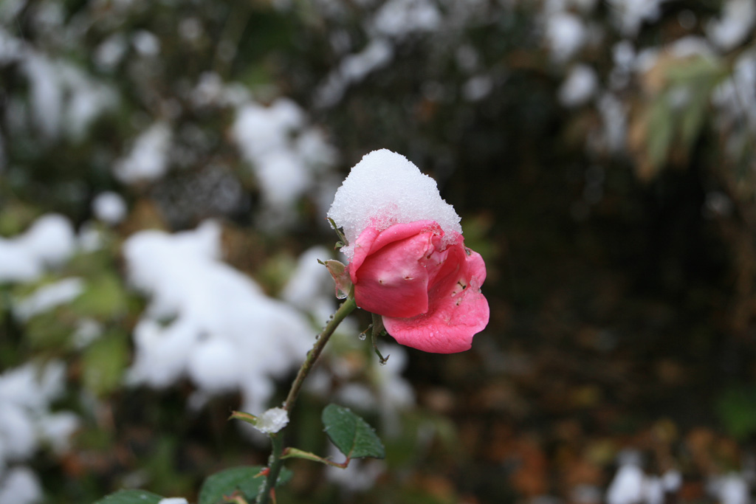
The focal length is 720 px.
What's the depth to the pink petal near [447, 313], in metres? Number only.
0.252

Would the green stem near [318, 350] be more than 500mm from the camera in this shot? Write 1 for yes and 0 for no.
0

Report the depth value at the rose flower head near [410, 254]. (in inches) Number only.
9.6

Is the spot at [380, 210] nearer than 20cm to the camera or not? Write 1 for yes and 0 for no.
0

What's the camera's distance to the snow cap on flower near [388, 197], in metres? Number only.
0.265

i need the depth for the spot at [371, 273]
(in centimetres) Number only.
24.3

